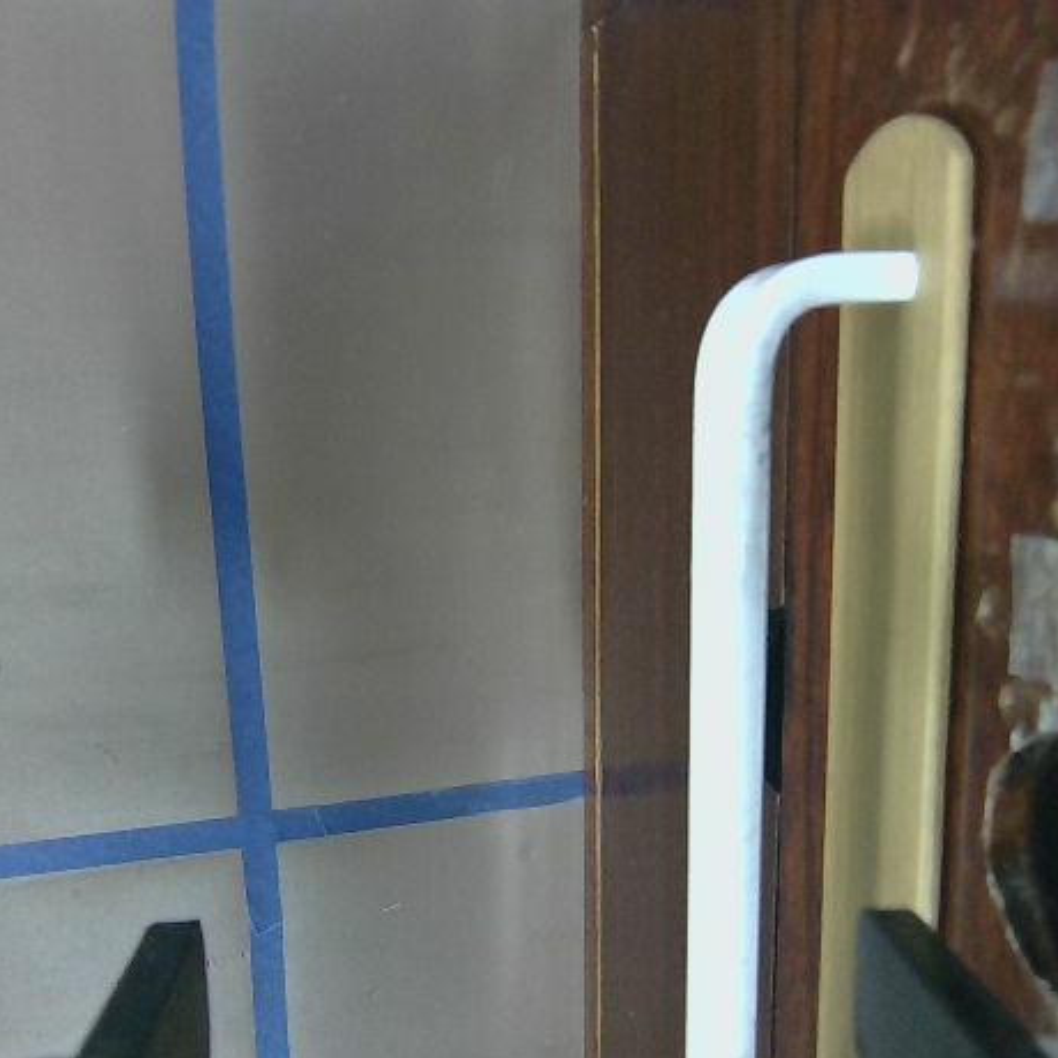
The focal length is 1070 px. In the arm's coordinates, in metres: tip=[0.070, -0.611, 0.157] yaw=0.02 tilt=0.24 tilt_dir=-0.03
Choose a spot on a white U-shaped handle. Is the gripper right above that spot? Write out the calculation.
White U-shaped handle: pixel (748, 323)
Where the gripper would land: (357, 686)
Gap right in the image ≈ 0.036 m
Gap up in the image ≈ 0.090 m
Image right, in the arm's axes = (cos(yaw), sin(yaw)) = (cos(0.02), sin(0.02)) = (1.000, 0.020)
Image up, in the arm's axes = (-sin(yaw), cos(yaw)) = (-0.020, 1.000)
Move = gap right × image right + gap up × image up = 0.036 × (1.000, 0.020) + 0.090 × (-0.020, 1.000) = (0.034, 0.091) m
New position = tip + move = (0.070, -0.611) + (0.034, 0.091) = (0.104, -0.520) m
Length of the move = √(0.034² + 0.091²) = 0.097 m
Lined up (within 0.02 m)? 0.097 ≥ 0.02, so no
